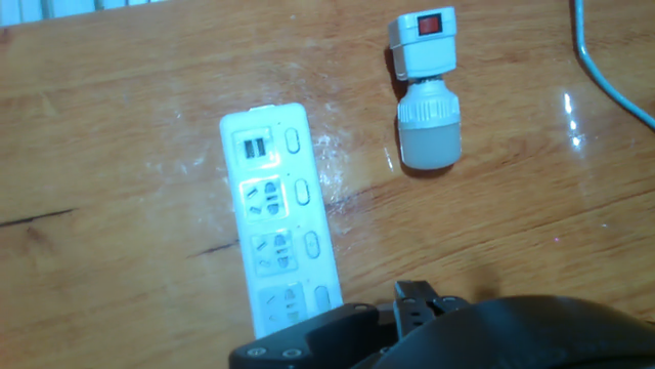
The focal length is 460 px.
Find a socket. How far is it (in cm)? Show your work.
Location: (276, 261)
Endpoints: (269, 233), (278, 273)
Span in the image = √((278 - 269)² + (273 - 233)²) = 41 px
Physical span ≈ 3.2 cm
Depth = focal length × physical span / span in the image = 460 × 3.2 / 41 = 35.9 cm
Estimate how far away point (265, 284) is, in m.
0.357
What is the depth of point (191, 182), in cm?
39.3
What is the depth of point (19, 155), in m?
0.386
